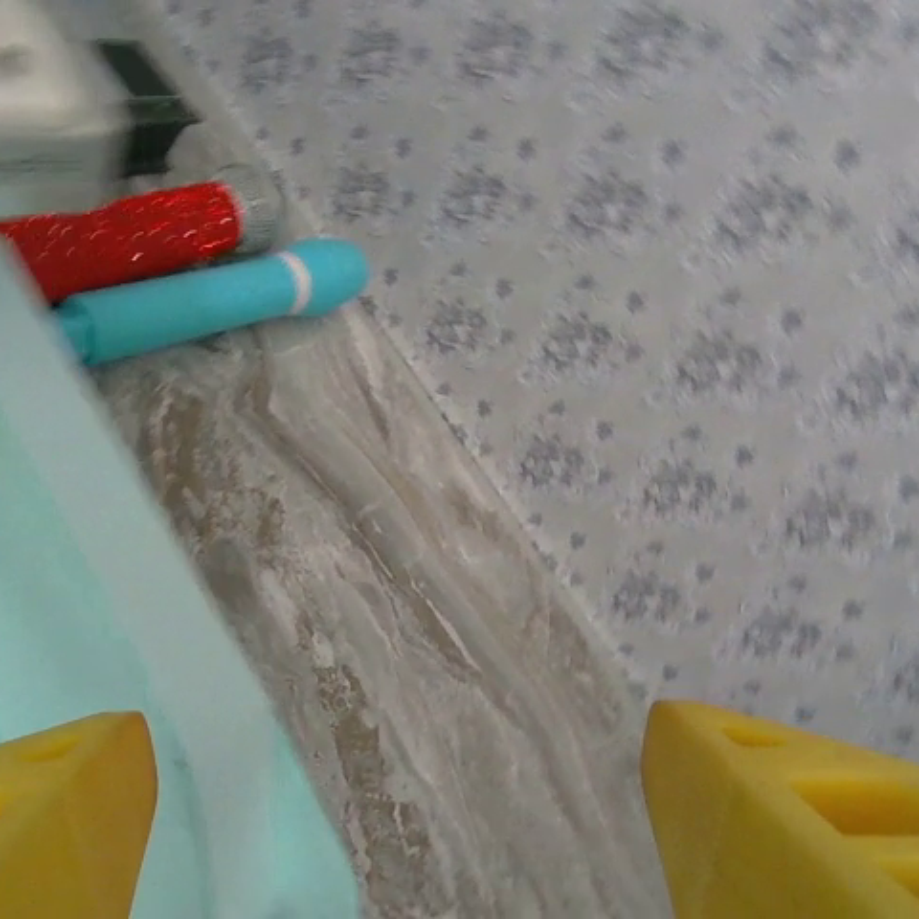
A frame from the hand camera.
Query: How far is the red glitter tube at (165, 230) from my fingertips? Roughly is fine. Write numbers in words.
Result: Thirteen inches
